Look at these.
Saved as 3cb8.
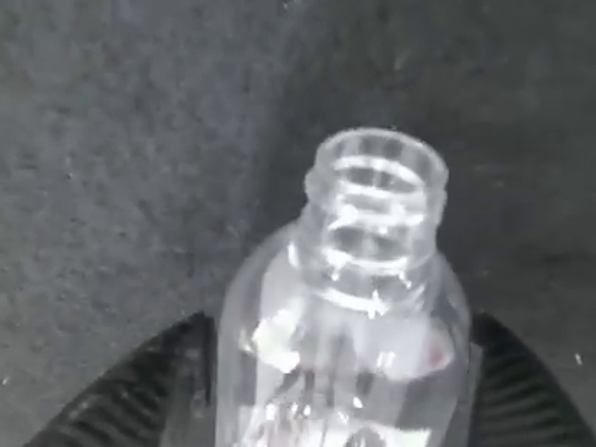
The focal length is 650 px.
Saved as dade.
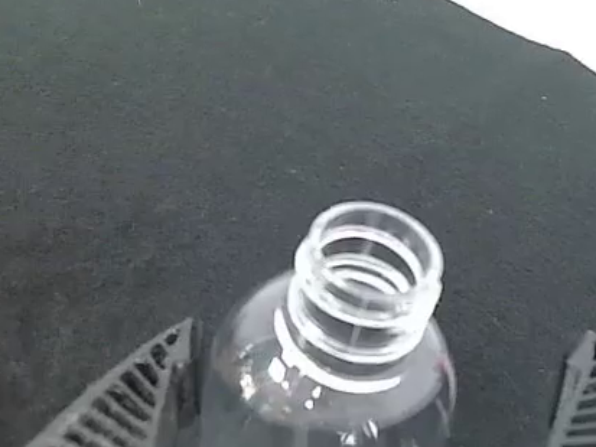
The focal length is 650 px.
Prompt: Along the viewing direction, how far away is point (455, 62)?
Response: 33.5 centimeters or so.

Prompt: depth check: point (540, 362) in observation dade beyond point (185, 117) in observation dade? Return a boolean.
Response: false

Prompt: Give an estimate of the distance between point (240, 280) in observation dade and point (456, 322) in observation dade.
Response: Just about 7.5 centimeters.

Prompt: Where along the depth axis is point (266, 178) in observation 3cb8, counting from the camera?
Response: Maybe 11.9 centimeters.

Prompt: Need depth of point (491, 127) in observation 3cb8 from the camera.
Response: It's 10.8 centimeters away.

